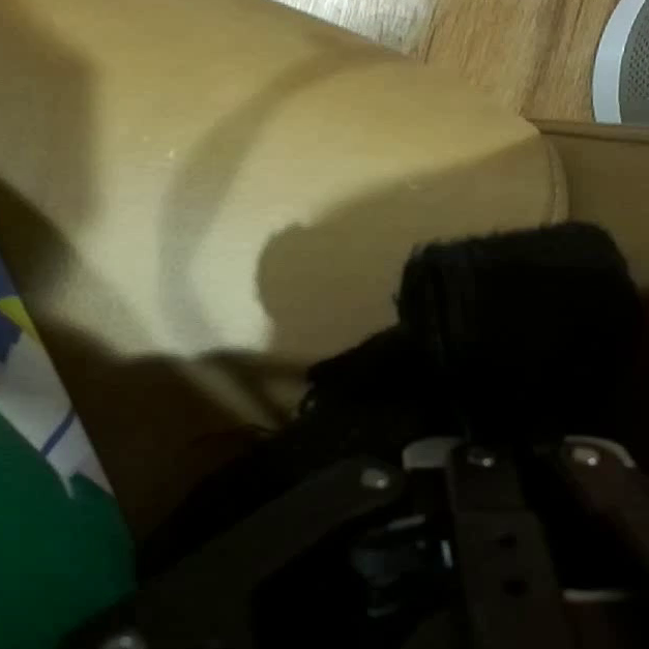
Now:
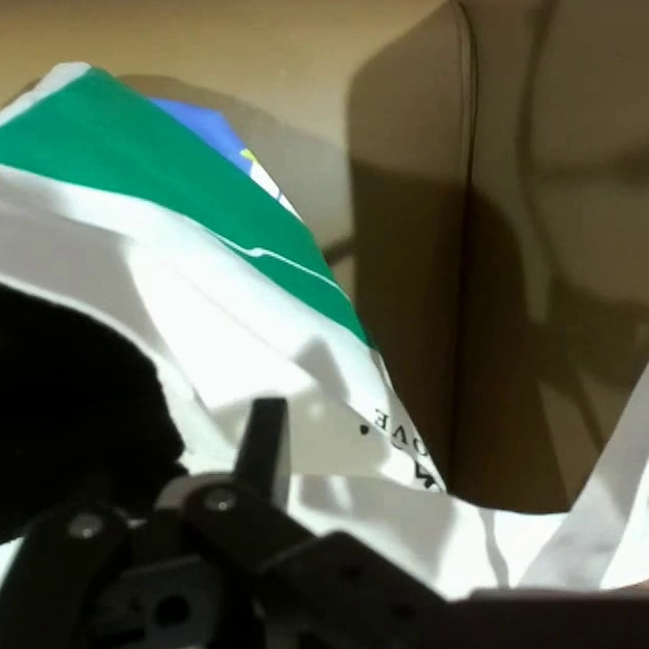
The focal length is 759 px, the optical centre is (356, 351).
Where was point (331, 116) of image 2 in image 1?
[256, 282]
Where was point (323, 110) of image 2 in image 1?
[242, 264]
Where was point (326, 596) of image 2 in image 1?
on the gripper
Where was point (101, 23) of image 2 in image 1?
out of view
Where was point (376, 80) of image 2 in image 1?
[373, 237]
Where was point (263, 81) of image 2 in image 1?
[122, 158]
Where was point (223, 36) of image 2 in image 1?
[59, 28]
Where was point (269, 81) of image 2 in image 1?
[137, 162]
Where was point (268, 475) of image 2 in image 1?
on the gripper
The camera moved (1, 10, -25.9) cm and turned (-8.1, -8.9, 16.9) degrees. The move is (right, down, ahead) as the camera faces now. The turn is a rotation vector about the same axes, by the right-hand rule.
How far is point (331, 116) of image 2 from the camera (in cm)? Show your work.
Same point in image 1: (256, 282)
Lens distortion: small
Without the rotation = (256, 282) rotated by (8.1, 8.9, -16.9) degrees = (340, 190)
Disparity in y = 190 - 116 = 74 px
Pixels from centre = 190 - 351 = -161 px
Depth = (focal length · move down - pixels from centre · move ahead) / disparity = (759 · 10 - (-161) · (-25.9)) / 74 = (7590 - 4169.9) / 74 = 3420.1 / 74 = 46.2 cm
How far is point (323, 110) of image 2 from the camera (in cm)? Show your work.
Same point in image 1: (242, 264)
Lens distortion: small
Without the rotation = (242, 264) rotated by (8.1, 8.9, -16.9) degrees = (322, 176)
Disparity in y = 176 - 110 = 66 px
Pixels from centre = 176 - 351 = -175 px
Depth = (focal length · move down - pixels from centre · move ahead) / disparity = (759 · 10 - (-175) · (-25.9)) / 66 = (7590 - 4532.5) / 66 = 3057.5 / 66 = 46.3 cm
